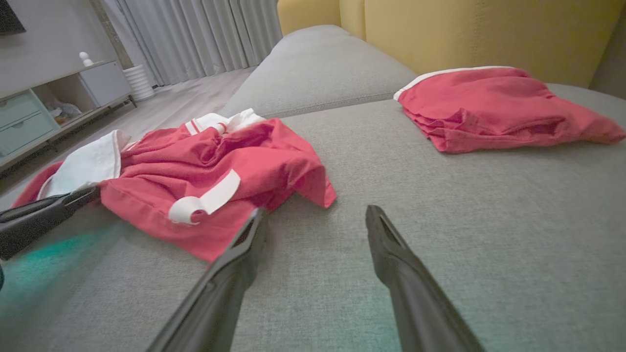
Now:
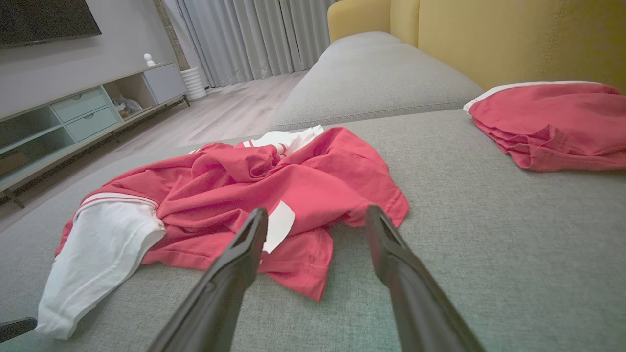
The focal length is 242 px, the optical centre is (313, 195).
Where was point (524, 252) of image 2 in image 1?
[435, 231]
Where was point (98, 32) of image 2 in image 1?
[21, 29]
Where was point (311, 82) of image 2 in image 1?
[259, 77]
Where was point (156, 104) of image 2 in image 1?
[98, 107]
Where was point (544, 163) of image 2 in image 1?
[459, 144]
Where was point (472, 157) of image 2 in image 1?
[398, 143]
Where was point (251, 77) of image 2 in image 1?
[203, 74]
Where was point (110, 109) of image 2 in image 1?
[44, 115]
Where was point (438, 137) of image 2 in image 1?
[369, 126]
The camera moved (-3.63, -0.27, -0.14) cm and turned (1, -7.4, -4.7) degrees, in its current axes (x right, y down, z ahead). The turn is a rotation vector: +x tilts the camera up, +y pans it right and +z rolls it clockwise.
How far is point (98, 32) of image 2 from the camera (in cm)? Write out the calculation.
In image 1: (21, 29)
Lens distortion: too large to triangulate
Depth by eye ≈ 202.1 cm
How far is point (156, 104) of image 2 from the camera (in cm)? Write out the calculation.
In image 1: (98, 107)
Lens distortion: too large to triangulate
Depth by eye ≈ 235.6 cm
